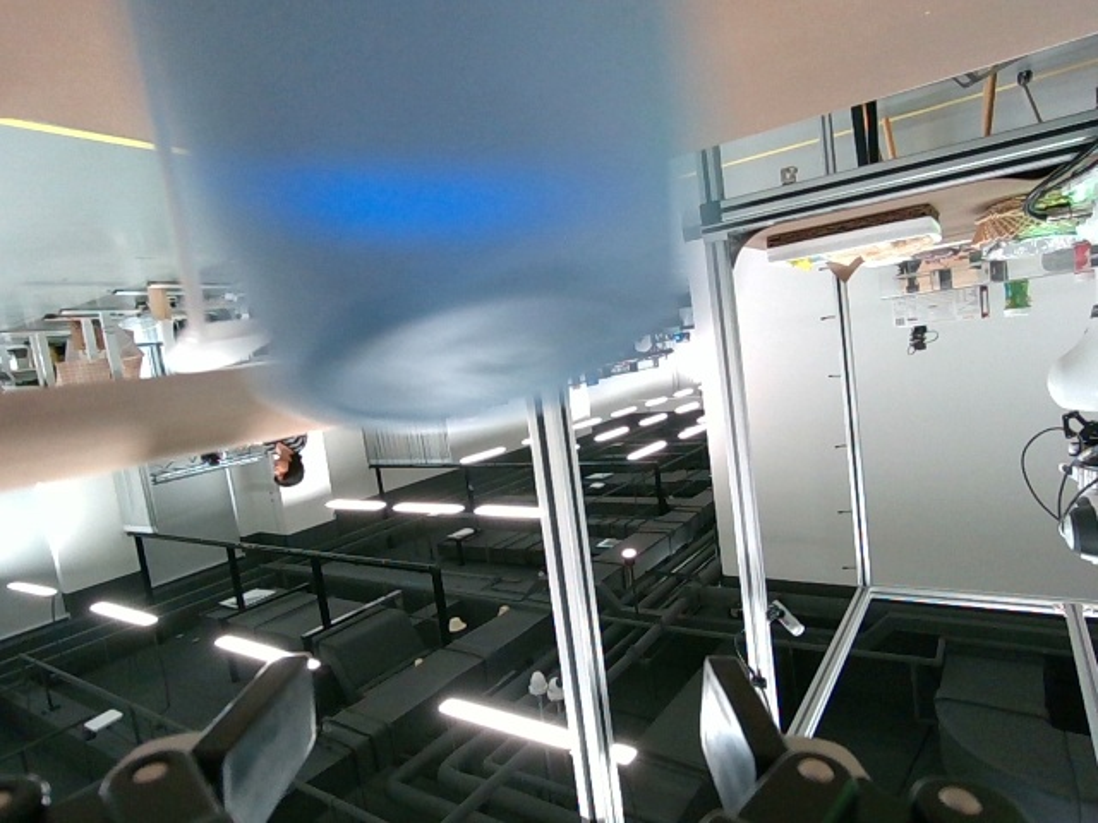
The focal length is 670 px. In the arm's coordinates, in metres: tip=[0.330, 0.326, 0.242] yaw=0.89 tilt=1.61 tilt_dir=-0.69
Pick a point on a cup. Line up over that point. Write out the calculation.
Cup: at (429, 206)
Where the gripper would land: (412, 38)
Offset right in the picture ≈ 0.001 m
Offset up in the picture ≈ 0.018 m, ignoring height (the point only appears below the landing spot because of the viewpoint)
Picture right, in the arm's axes = (cos(yaw), sin(yaw)) = (cos(0.89), sin(0.89)) = (0.629, 0.777)
Picture up, in the arm's axes = (-sin(yaw), cos(yaw)) = (-0.777, 0.629)
Move = offset right · picture right + offset up · picture up = 0.001 · (0.629, 0.777) + 0.018 · (-0.777, 0.629) = (-0.013, 0.012) m
Goal = tip + move = (0.330, 0.326) + (-0.013, 0.012) = (0.317, 0.338) m
Length of the move = √((-0.013)² + 0.012²) = 0.018 m
Lined up before the move (within 0.02 m)? 0.018 < 0.02, so yes
